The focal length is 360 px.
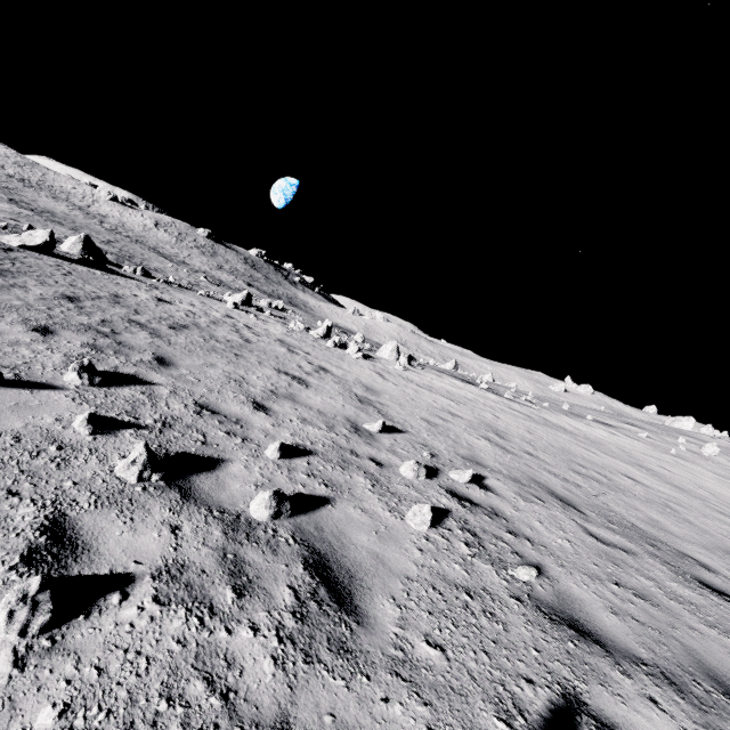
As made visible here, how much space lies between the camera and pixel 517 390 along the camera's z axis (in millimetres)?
25906

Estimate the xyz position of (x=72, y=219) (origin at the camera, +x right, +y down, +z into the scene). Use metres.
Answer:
(-36.37, -18.08, 45.38)

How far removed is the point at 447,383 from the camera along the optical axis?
59.3 feet

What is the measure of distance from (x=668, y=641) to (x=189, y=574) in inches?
189

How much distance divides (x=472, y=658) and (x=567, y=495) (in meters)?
5.87

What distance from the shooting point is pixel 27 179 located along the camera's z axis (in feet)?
219

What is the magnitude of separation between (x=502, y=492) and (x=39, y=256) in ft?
64.4

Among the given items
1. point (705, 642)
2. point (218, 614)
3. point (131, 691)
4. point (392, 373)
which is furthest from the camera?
point (392, 373)

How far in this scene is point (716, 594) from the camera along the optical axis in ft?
17.8

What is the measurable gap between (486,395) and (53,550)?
17.8 metres

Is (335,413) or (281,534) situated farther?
(335,413)

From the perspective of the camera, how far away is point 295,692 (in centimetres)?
208

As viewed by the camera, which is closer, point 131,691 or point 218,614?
point 131,691

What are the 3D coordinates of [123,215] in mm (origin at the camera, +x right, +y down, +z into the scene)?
(-50727, -31539, 76750)

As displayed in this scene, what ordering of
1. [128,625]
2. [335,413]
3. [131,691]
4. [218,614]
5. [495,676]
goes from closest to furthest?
[131,691], [128,625], [218,614], [495,676], [335,413]

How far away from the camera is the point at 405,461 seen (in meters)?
5.86

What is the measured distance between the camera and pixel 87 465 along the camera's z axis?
336 centimetres

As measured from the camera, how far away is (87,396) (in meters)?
4.68

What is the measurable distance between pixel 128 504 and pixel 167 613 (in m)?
1.15

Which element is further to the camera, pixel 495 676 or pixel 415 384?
pixel 415 384

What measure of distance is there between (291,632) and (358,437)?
169 inches

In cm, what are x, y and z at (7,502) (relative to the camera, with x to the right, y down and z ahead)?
(-261, 100, 267)

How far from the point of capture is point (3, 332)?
5.82 m
